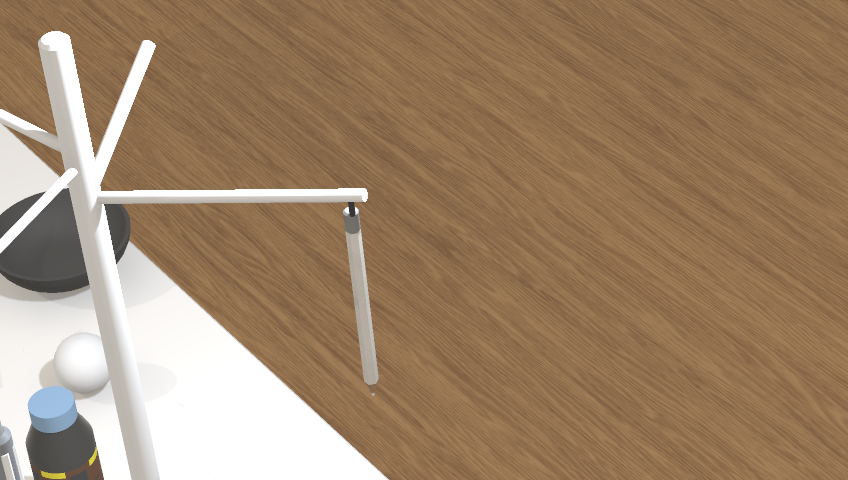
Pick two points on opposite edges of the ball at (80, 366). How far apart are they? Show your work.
Actual size ≈ 4.2 cm
Opposite edges: (73, 334), (86, 392)
Size in pixels = √((86 - 73)² + (392 - 334)²) = 59 px
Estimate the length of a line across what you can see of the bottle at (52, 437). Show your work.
Actual size ≈ 4.3 cm
Opposite edges: (26, 444), (92, 429)
Size in pixels = √((92 - 26)² + (444 - 429)²) = 68 px
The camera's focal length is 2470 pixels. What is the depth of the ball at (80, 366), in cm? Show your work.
Depth = focal length · actual size / size in pixels = 2470 · 4.2 / 59 = 175.8 cm
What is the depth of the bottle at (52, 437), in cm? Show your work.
Depth = focal length · actual size / size in pixels = 2470 · 4.3 / 68 = 156.2 cm
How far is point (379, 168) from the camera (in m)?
3.065
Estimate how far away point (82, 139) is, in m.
1.278
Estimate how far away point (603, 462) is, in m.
2.643
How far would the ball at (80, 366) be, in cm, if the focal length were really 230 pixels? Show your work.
Depth = focal length · actual size / size in pixels = 230 · 4.2 / 59 = 16.4 cm
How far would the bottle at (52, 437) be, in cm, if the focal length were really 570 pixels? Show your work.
Depth = focal length · actual size / size in pixels = 570 · 4.3 / 68 = 36.0 cm
